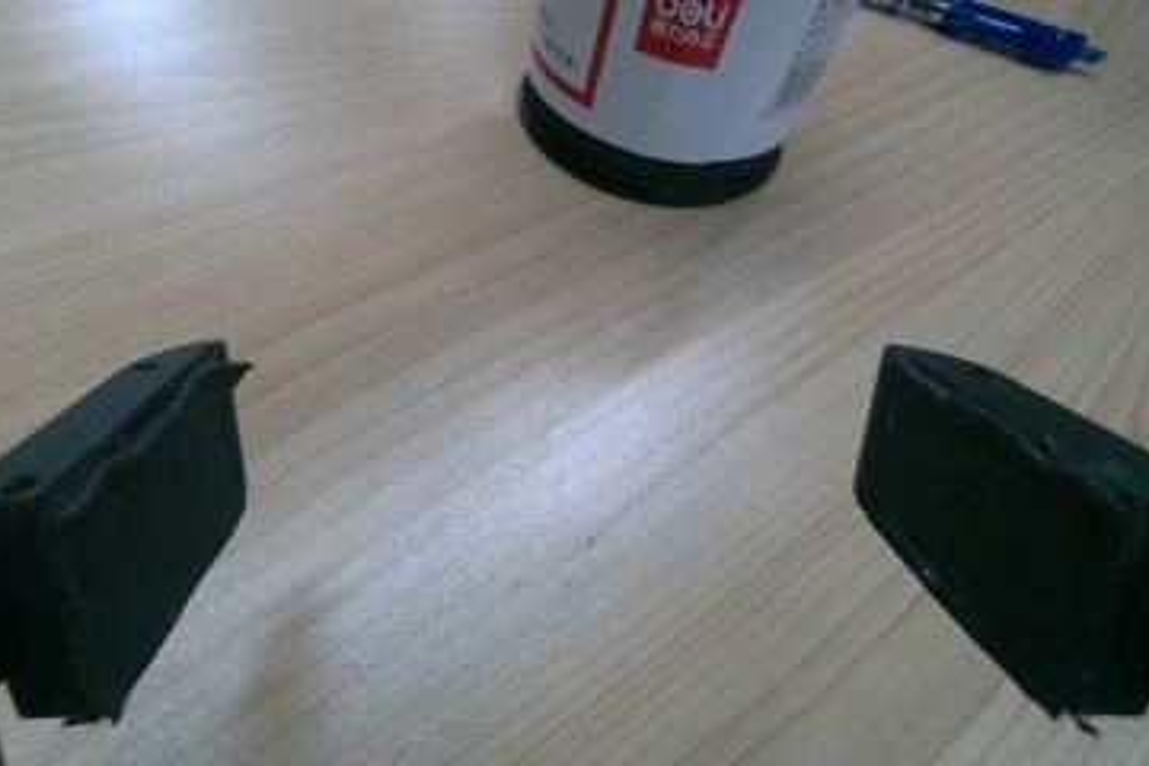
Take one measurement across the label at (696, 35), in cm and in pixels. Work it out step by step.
True size ~ 2.0 cm
Edge pixels: (639, 35), (729, 35)
Apparent size = 729 - 639 = 90 px
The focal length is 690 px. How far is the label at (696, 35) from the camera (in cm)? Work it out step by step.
Distance = focal length * true size / apparent size = 690 * 2.0 / 90 = 15.3 cm
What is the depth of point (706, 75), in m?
0.163
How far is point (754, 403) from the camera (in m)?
0.159
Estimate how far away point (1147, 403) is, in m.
0.172
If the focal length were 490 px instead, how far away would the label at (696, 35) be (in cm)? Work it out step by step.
Distance = focal length * true size / apparent size = 490 * 2.0 / 90 = 10.9 cm
